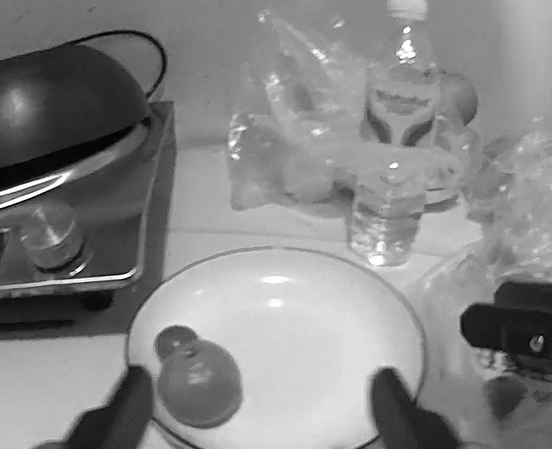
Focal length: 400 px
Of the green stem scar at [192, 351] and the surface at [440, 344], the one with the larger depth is the surface at [440, 344].
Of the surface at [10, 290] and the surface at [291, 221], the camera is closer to the surface at [10, 290].
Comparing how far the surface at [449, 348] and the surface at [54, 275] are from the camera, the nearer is the surface at [54, 275].
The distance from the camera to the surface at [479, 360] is 246 mm.
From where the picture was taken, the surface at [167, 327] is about 230 mm away.
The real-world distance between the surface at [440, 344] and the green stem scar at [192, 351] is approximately 171 mm.
